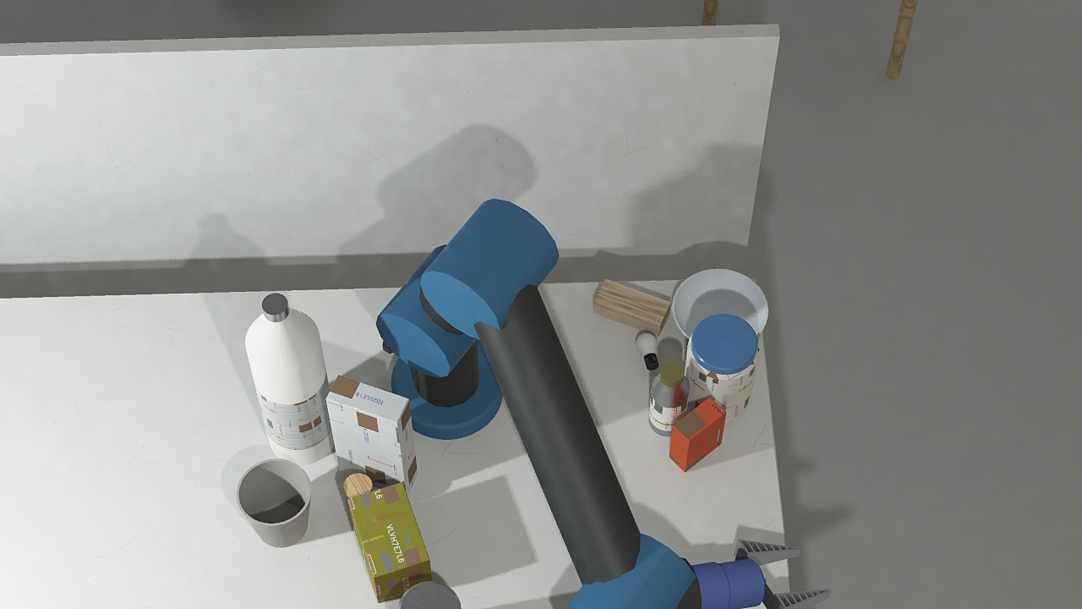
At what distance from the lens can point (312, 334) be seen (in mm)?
2305

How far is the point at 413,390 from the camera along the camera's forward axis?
250.8 centimetres

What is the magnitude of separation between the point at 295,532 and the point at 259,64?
583 mm

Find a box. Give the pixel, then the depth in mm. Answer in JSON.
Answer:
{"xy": [697, 434], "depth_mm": 2419}

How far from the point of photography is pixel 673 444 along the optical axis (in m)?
2.459

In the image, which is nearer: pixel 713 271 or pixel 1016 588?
pixel 713 271

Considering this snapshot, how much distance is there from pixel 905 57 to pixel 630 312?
157.5 cm

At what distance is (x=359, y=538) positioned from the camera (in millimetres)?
2372

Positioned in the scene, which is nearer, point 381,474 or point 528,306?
point 528,306

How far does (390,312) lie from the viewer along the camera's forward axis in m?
2.326

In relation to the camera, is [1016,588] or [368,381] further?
[1016,588]

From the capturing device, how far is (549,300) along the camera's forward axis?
8.604ft

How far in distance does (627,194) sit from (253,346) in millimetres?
646

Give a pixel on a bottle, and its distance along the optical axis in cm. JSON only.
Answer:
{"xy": [669, 398], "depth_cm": 243.5}

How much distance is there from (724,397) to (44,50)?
37.37 inches

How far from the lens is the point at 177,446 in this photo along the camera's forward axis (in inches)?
98.60

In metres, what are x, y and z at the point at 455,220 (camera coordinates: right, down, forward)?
(-0.120, -0.118, 2.746)

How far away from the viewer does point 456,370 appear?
2.424m

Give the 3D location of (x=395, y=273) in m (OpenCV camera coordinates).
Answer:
(-0.212, -0.045, 2.855)
